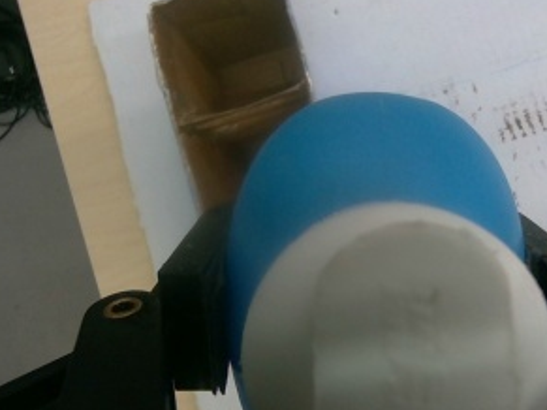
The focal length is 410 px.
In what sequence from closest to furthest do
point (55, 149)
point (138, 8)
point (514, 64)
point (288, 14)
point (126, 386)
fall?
point (126, 386), point (288, 14), point (514, 64), point (138, 8), point (55, 149)

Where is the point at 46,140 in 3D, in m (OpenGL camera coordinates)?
(-0.659, 0.190, -1.263)

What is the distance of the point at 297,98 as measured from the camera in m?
0.31

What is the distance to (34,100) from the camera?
125.6cm

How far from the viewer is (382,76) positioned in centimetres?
44.0

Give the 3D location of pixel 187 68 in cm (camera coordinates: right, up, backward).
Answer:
(-7.3, 11.7, -35.9)

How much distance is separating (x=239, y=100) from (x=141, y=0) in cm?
17.2

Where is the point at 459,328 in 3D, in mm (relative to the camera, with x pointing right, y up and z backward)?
(26, -17, -55)

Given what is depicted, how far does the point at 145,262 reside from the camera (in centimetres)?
51.4

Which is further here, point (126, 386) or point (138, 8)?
point (138, 8)

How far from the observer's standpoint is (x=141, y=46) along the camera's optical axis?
0.49 m

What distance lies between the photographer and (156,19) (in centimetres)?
31.5

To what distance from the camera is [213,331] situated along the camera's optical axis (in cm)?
8.1

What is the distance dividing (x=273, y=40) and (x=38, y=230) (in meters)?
1.12

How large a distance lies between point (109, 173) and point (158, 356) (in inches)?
19.28

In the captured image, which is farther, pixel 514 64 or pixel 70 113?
pixel 70 113

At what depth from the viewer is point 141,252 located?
20.25 inches

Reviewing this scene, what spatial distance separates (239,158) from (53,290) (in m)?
1.09

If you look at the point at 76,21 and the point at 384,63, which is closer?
the point at 384,63

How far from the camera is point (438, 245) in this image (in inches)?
2.32

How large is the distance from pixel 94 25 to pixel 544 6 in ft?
1.68

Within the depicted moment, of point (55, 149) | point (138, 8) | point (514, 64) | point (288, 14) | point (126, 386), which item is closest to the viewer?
point (126, 386)

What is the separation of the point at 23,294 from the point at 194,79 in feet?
3.92
